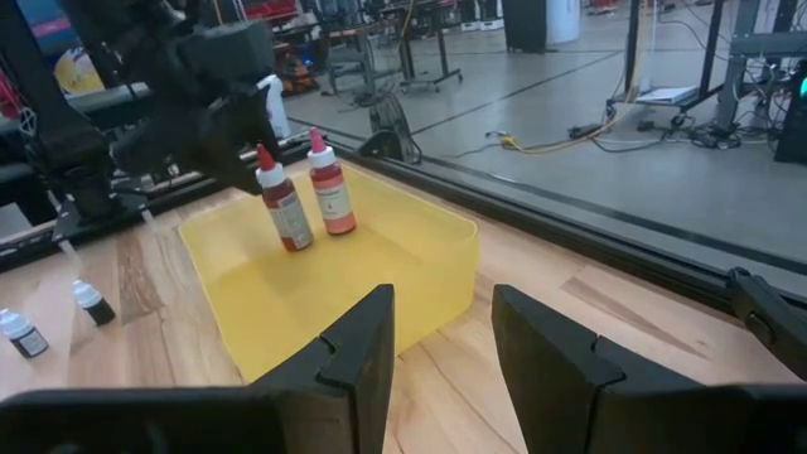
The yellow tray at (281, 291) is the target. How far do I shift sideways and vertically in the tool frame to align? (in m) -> left: 0.130; down: 0.138
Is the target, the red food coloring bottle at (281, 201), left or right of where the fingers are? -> left
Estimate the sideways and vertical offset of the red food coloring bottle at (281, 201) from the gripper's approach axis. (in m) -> left: 0.138; down: 0.065
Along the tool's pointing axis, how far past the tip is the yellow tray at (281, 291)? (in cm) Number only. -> 24.9
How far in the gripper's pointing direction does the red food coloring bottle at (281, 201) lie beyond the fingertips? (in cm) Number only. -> 30.6
